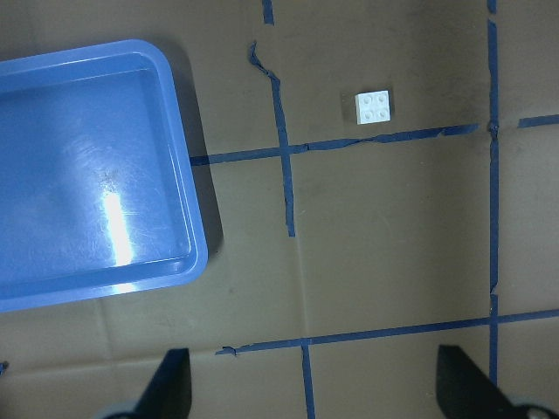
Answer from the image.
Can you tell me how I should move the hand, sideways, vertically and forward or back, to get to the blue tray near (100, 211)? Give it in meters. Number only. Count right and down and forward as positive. [-0.223, -0.021, +0.314]
